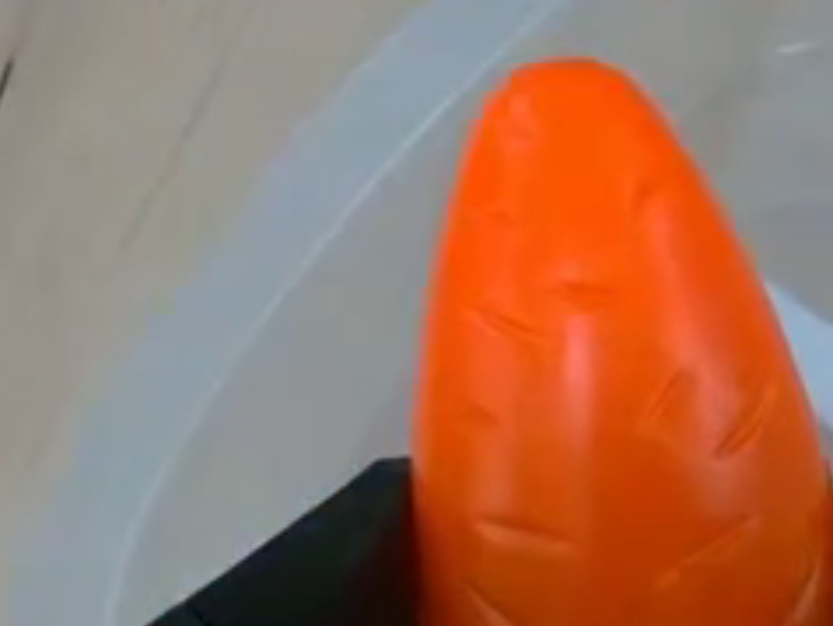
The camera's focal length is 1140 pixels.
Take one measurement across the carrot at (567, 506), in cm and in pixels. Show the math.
Actual size ≈ 3.3 cm
Opposite edges: (417, 529), (825, 467)
Size in the image = √((825 - 417)² + (529 - 467)²) = 413 px
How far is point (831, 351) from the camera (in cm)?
15.9
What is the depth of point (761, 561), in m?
0.083
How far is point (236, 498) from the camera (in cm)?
16.5
